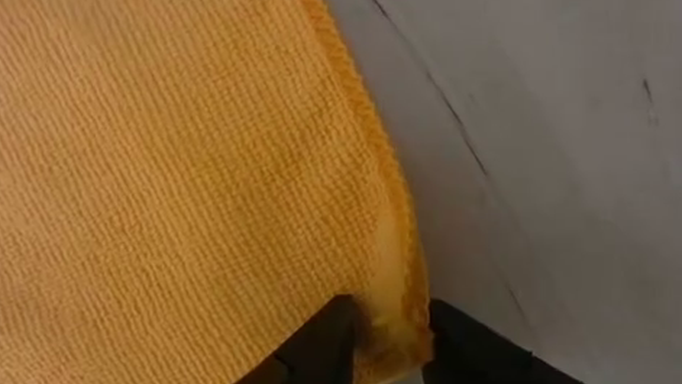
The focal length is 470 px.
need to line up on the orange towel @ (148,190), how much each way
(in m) left by 0.058 metres; up by 0.029 metres
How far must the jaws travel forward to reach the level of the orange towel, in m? 0.009 metres
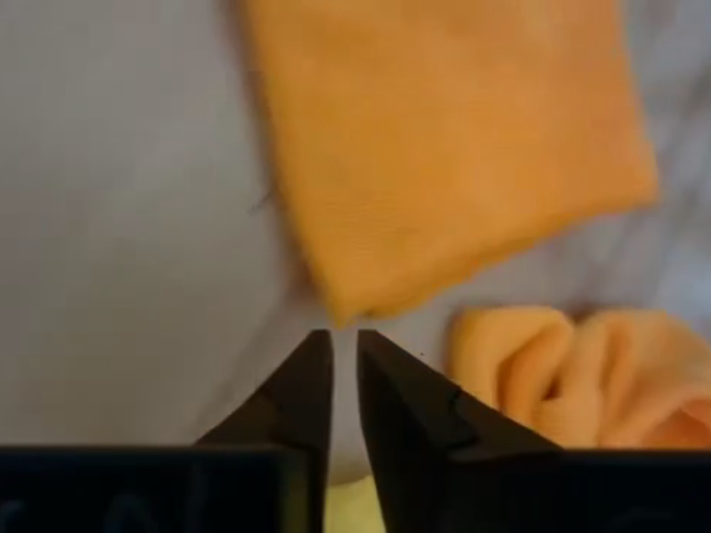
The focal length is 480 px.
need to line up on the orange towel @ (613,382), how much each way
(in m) right by 0.112 metres; down by 0.051 metres
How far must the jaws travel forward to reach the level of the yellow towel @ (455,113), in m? 0.071 metres
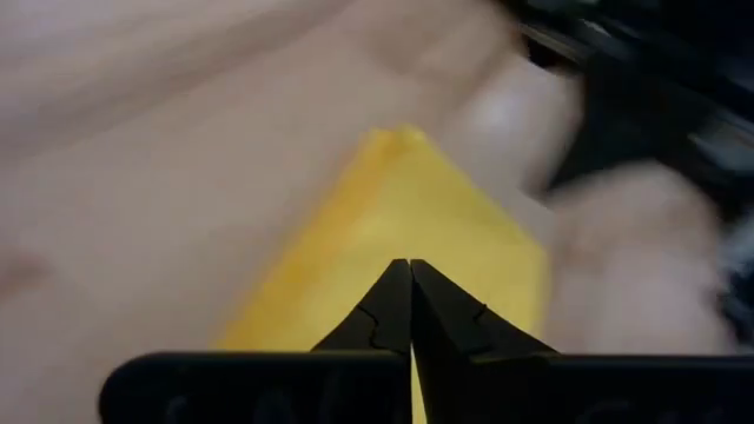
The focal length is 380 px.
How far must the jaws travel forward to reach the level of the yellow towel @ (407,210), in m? 0.131 metres
